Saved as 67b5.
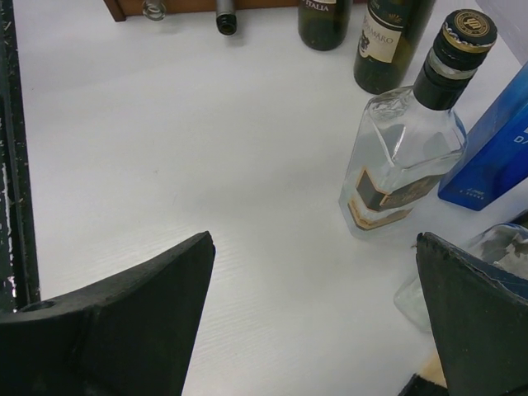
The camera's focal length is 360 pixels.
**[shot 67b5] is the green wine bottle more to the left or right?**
Right.

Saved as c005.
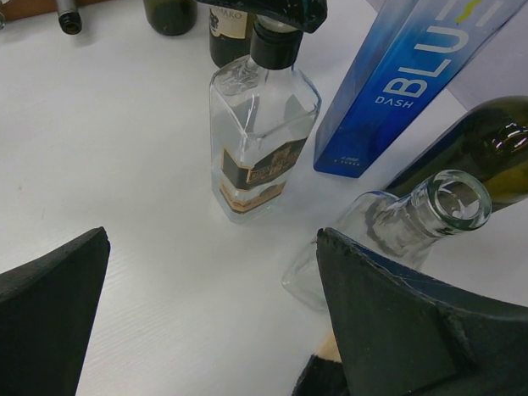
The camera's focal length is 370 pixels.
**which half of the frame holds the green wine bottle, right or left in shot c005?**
Right.

